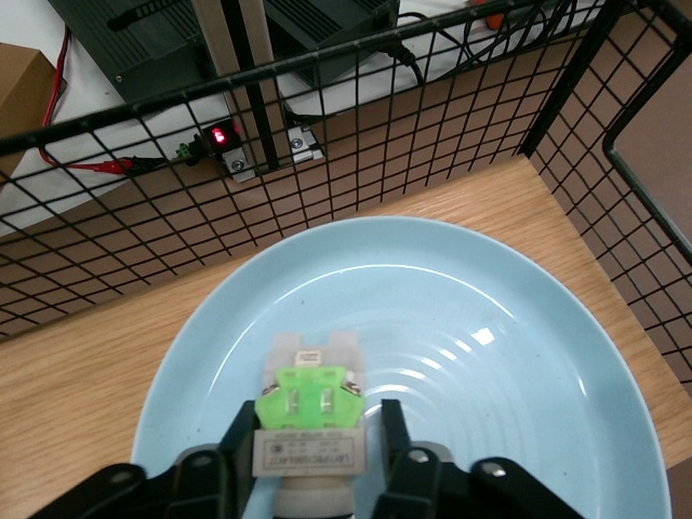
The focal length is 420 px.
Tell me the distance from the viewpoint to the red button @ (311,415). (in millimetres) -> Maybe 141 mm.
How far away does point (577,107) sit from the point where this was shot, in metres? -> About 0.434 m.
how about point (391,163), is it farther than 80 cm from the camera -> No.
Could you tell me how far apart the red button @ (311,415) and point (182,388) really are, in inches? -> Close to 2.1 in.
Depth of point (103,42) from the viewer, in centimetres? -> Approximately 40.0 cm.
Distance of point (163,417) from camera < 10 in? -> Yes.
